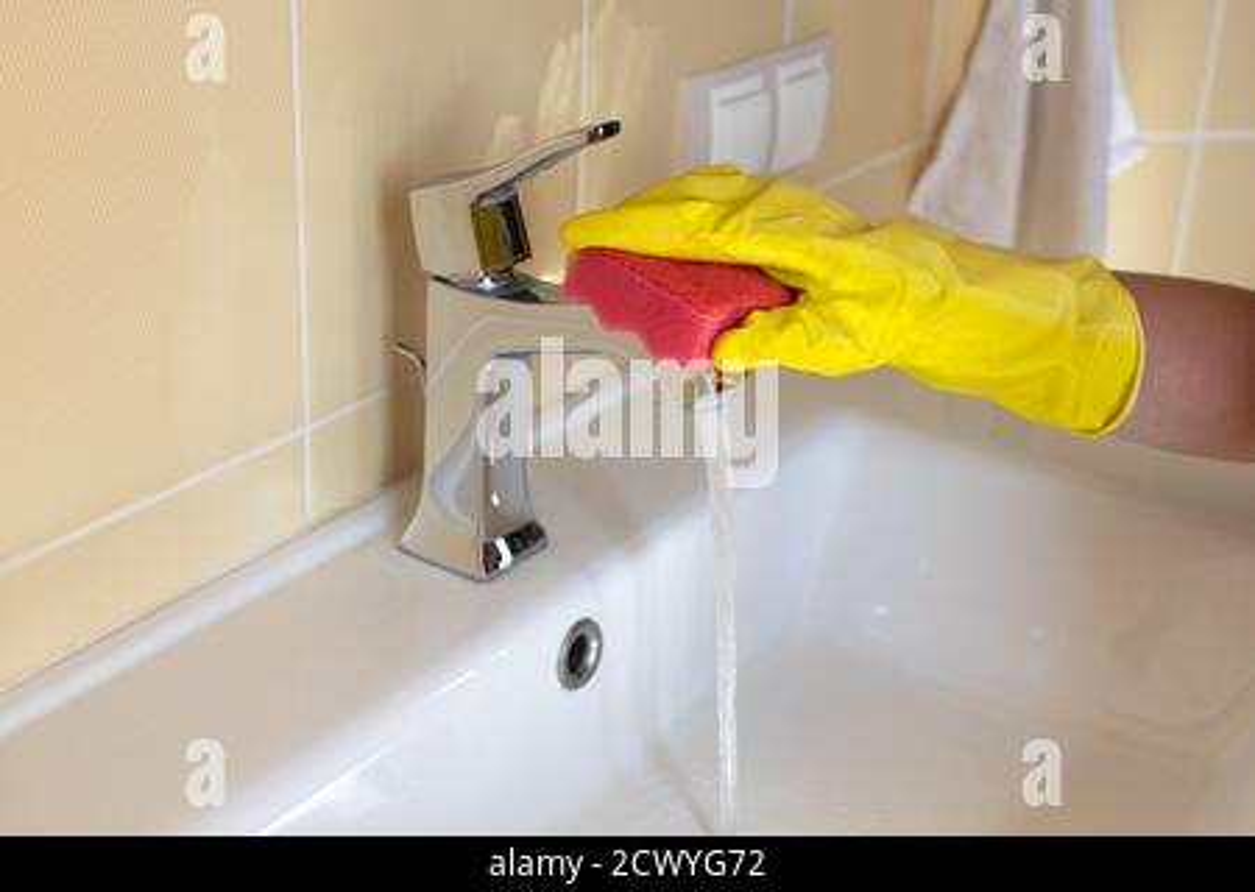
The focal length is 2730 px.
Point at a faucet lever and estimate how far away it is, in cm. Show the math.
Pixel: (486, 213)
Opposite edges: (425, 268), (614, 121)
Apparent size = sqrt((614 - 425)^2 + (268 - 121)^2) = 239 px
Physical size: about 9.6 cm
Depth = focal length * physical size / apparent size = 2730 * 9.6 / 239 = 109.7 cm
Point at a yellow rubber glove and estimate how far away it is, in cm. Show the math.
Pixel: (893, 299)
Opposite edges: (570, 221), (1139, 372)
Apparent size = sqrt((1139 - 570)^2 + (372 - 221)^2) = 589 px
Physical size: about 23.3 cm
Depth = focal length * physical size / apparent size = 2730 * 23.3 / 589 = 108.0 cm
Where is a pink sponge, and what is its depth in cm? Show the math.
Pixel: (670, 299)
Opposite edges: (567, 285), (790, 302)
Apparent size = sqrt((790 - 567)^2 + (302 - 285)^2) = 224 px
Physical size: about 8.6 cm
Depth = focal length * physical size / apparent size = 2730 * 8.6 / 224 = 104.8 cm
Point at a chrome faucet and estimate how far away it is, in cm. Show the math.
Pixel: (475, 338)
Opposite edges: (464, 572), (503, 165)
Apparent size = sqrt((503 - 464)^2 + (572 - 165)^2) = 409 px
Physical size: about 16.6 cm
Depth = focal length * physical size / apparent size = 2730 * 16.6 / 409 = 110.8 cm
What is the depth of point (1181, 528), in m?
1.23
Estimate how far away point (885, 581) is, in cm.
130.6
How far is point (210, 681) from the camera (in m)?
1.06
